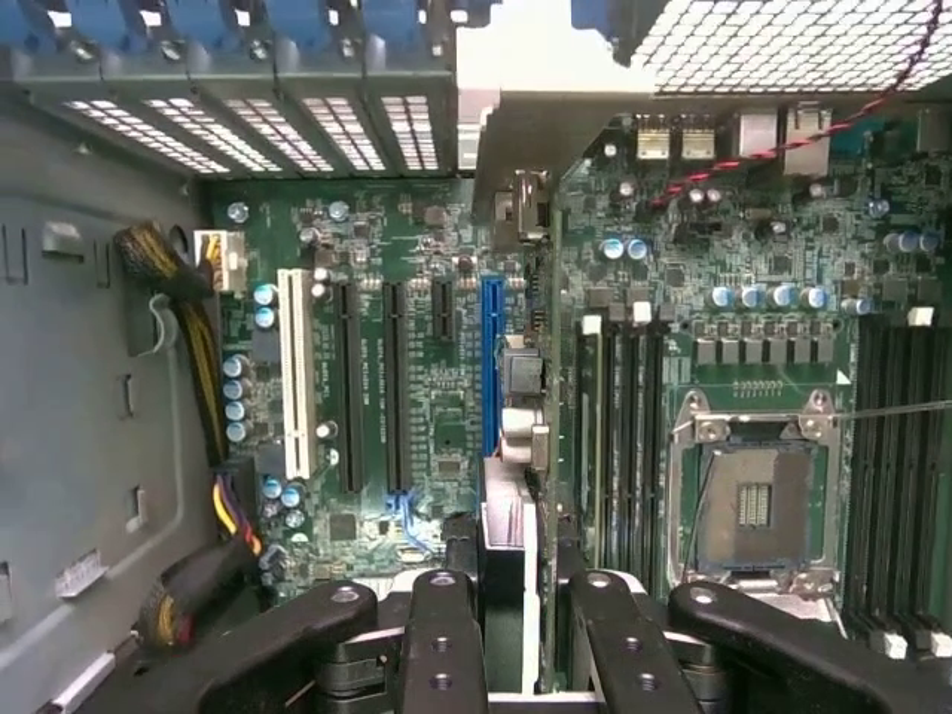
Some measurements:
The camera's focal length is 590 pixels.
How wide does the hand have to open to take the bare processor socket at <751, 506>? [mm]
78 mm

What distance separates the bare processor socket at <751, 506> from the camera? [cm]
25.9 cm

